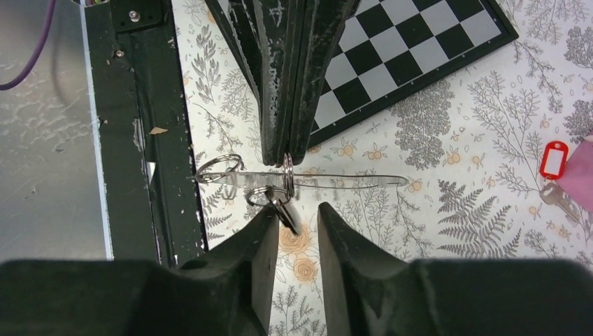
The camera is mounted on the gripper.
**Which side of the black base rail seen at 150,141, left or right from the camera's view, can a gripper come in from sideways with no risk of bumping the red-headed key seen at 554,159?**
left

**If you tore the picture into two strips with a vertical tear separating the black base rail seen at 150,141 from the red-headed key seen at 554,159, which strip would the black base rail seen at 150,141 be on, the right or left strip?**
left

